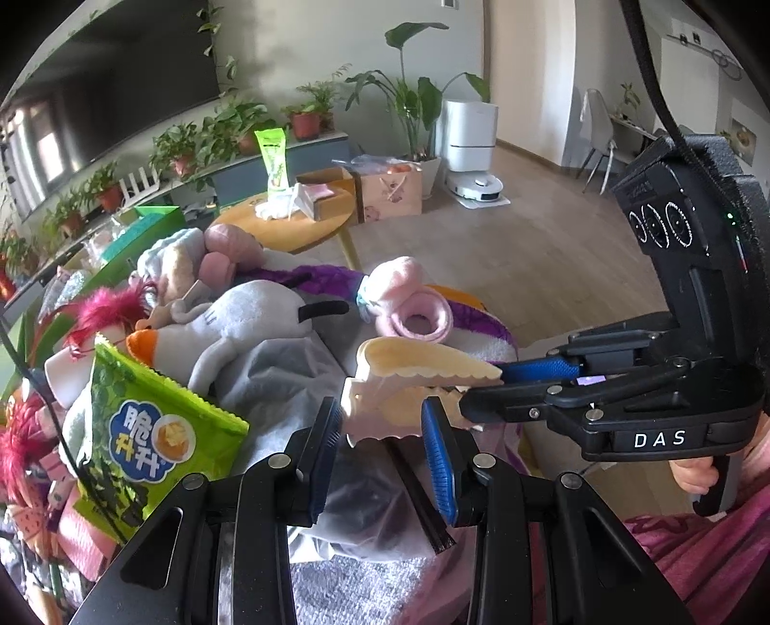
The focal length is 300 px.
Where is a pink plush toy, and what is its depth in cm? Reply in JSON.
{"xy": [394, 293], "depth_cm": 17.4}
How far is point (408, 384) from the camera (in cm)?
12.1
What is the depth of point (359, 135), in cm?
140.1
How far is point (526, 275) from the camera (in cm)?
108.7
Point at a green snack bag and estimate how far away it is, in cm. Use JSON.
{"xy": [153, 432], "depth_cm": 10.6}
